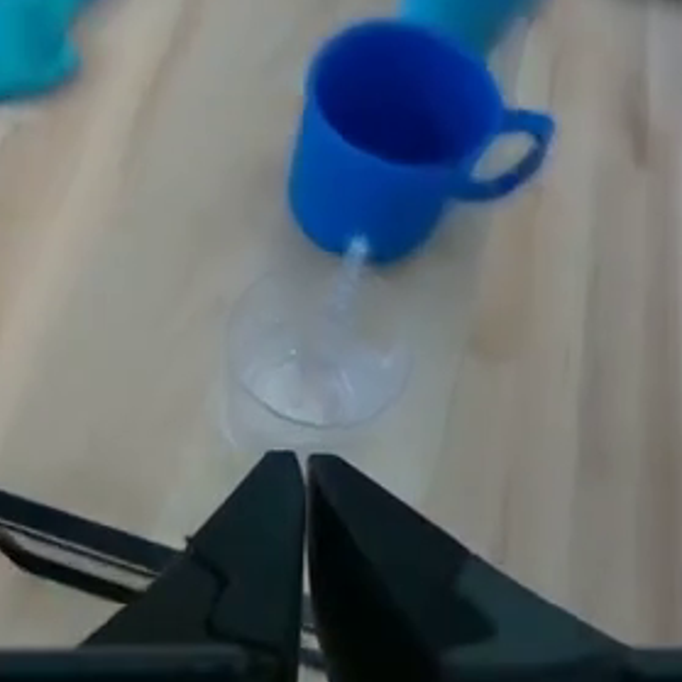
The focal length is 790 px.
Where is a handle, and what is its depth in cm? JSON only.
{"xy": [526, 121], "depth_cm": 36.0}
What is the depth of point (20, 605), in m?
0.474
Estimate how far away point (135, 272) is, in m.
0.407
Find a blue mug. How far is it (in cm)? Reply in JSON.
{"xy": [407, 116], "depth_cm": 39.1}
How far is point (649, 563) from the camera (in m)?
0.517
